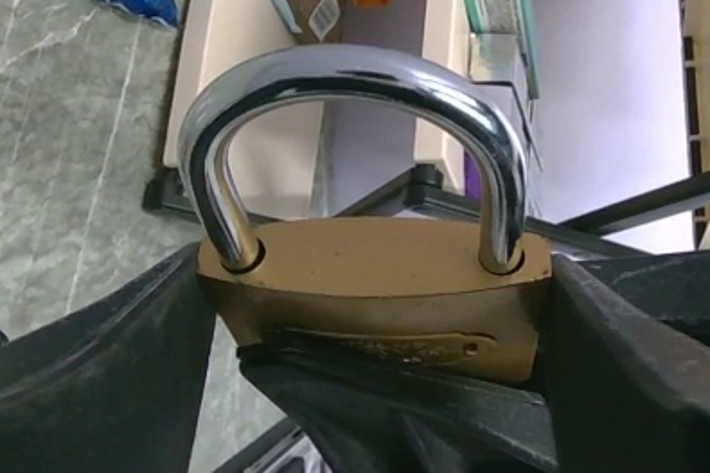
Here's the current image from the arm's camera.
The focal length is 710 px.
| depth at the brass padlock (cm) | 12.5 |
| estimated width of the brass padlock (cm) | 5.6 |
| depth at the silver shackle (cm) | 9.8 |
